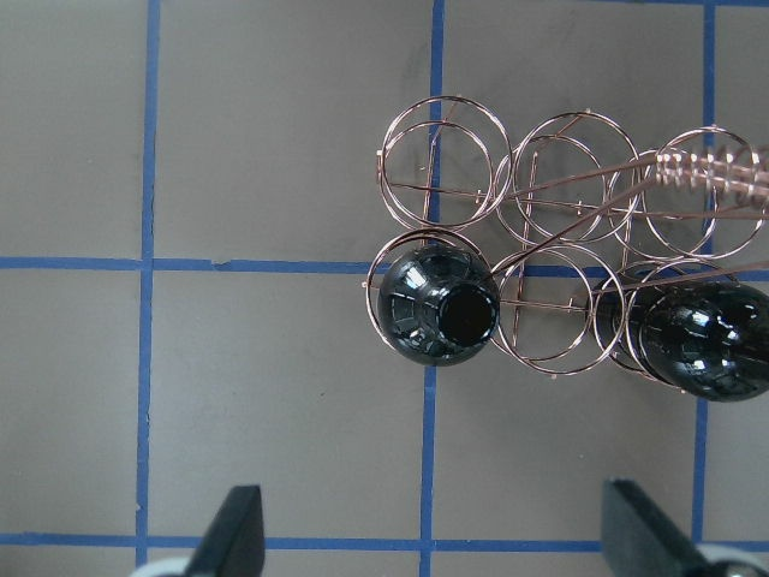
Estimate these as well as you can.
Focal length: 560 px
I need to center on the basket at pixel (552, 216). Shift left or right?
Right
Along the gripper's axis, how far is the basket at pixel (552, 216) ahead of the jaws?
32.4 cm
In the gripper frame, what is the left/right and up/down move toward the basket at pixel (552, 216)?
Right: 12.8 cm; up: 9.0 cm
